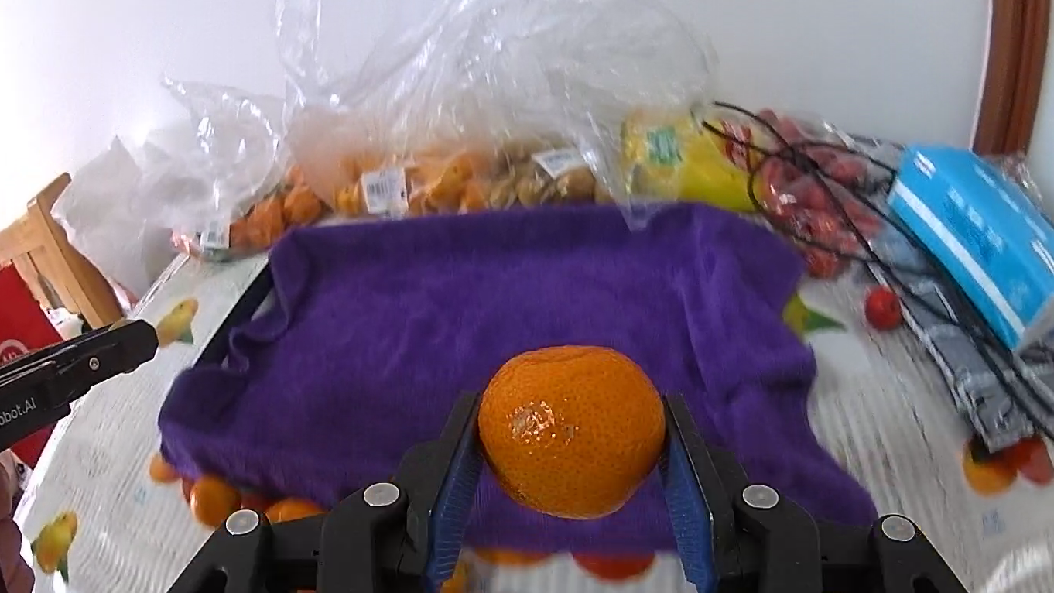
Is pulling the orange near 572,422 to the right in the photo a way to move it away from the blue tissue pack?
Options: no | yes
no

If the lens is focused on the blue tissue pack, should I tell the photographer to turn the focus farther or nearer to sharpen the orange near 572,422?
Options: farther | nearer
nearer

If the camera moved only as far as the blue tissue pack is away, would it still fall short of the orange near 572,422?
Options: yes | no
no

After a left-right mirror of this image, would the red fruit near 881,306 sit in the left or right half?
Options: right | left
left

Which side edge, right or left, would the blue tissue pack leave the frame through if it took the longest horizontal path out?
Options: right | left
left

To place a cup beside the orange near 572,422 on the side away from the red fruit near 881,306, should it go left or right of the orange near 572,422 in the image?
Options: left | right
left

